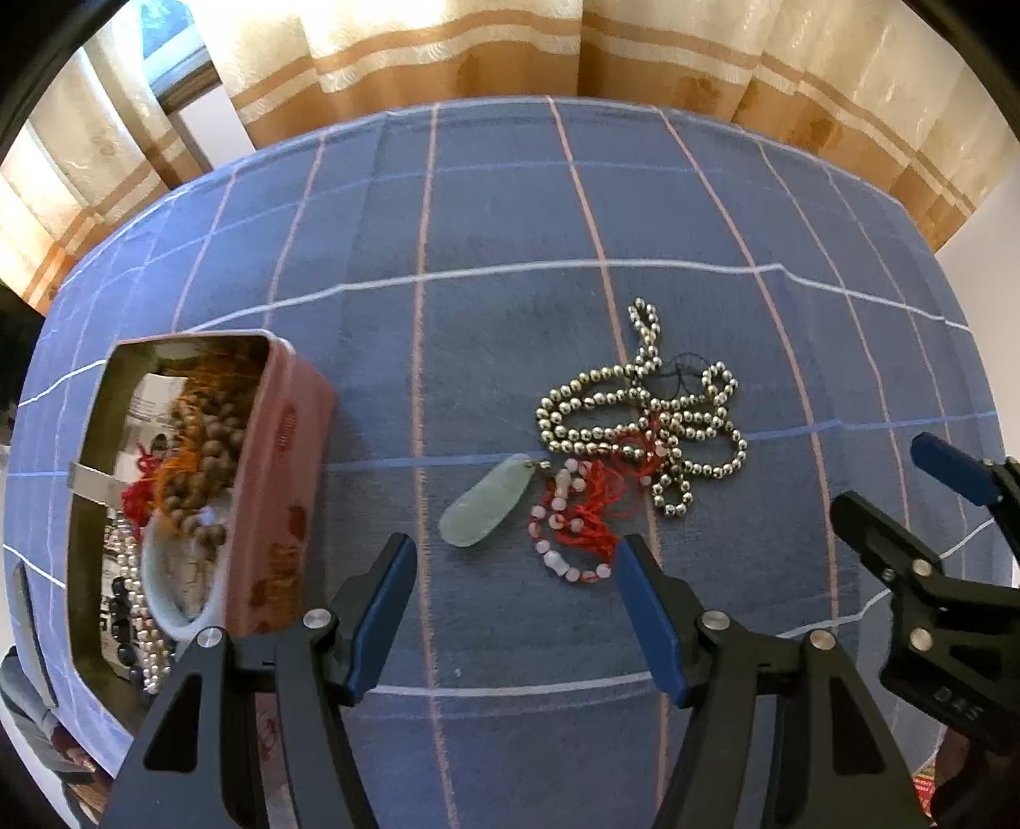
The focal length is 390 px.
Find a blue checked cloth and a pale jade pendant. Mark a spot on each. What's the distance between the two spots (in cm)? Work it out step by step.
Blue checked cloth: at (451, 260), depth ~ 18.0 cm
Pale jade pendant: at (476, 513), depth ~ 14.1 cm
Offset across the image ~ 11.8 cm
Depth offset = 18.0 - 14.1 = 3.9 cm
Distance = sqrt(offset across the image**2 + depth offset**2) = sqrt(11.8**2 + 3.9**2) = 12.4 cm
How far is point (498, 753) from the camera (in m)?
0.12
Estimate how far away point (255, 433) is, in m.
0.11
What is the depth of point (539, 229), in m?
0.18
